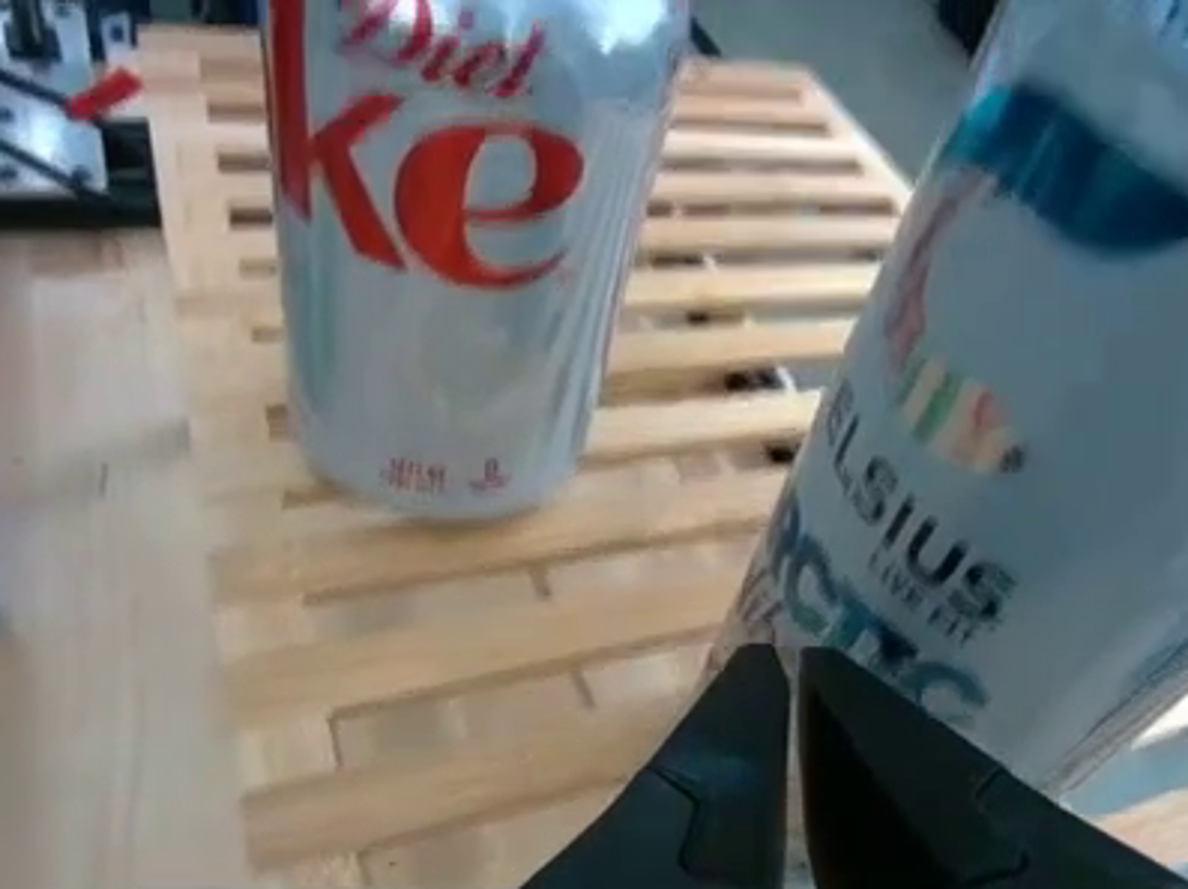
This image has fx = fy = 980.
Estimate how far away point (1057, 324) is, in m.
0.08
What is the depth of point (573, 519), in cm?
22.1
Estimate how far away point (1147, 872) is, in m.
0.06
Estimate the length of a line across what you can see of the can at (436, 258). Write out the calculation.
Real size ~ 5.9 cm
Endpoints: (282, 258), (629, 258)
Apparent size = 629 - 282 = 347 px
